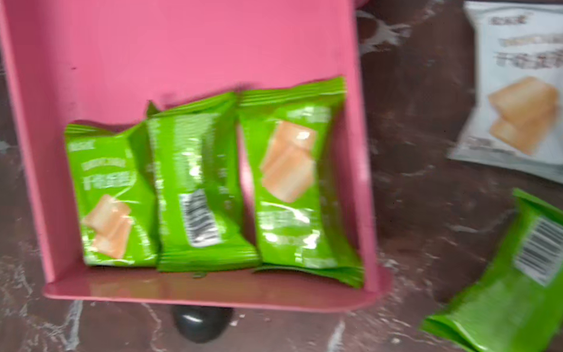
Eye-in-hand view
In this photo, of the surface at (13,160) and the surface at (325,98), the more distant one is the surface at (13,160).
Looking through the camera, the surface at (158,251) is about 20.7 cm away.
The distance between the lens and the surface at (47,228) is 20.8 cm.
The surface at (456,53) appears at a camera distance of 21.0 cm.
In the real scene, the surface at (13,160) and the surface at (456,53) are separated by 32.7 cm, point to point.
